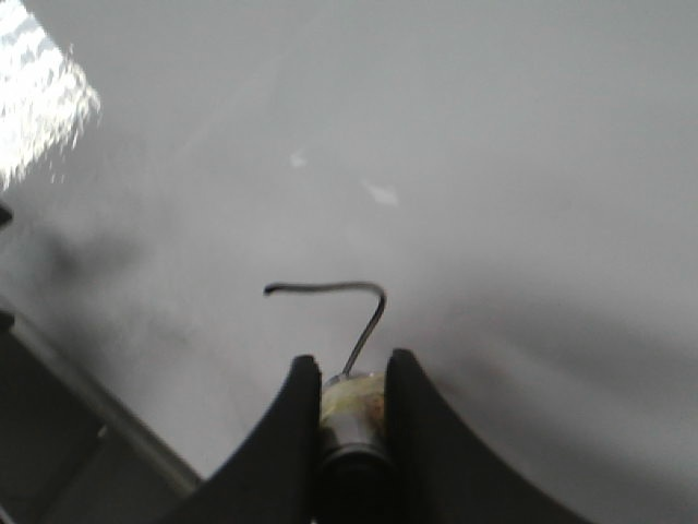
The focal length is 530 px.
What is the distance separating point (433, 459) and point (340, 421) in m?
0.03

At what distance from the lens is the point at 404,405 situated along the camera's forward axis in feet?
0.29

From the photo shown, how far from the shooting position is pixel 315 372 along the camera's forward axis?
0.11 metres

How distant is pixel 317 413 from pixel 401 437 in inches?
0.60

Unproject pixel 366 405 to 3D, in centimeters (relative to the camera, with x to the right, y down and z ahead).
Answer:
(0.3, 3.3, 11.3)

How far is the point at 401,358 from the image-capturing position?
0.11 m

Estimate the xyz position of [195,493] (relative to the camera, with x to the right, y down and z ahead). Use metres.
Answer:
(-0.020, 0.030, 0.067)

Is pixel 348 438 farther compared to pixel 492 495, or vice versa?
pixel 348 438

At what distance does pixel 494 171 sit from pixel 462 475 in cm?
15.8

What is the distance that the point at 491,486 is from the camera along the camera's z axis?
0.219ft

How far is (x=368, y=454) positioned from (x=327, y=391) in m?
0.03

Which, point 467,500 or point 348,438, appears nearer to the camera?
point 467,500

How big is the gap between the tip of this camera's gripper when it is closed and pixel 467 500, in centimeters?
5.5

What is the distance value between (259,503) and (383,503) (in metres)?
0.03

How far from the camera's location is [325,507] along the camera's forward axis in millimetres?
89

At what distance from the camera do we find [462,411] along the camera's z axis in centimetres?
19.8

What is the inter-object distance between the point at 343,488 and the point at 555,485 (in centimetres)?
12.5

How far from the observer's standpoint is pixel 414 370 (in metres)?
0.10

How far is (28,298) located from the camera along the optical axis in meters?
0.30

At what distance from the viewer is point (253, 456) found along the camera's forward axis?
0.07 metres

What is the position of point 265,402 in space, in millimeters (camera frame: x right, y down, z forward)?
(-37, 64, 225)

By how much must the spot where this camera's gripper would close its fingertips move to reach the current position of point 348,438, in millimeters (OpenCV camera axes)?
(-2, 2, -21)
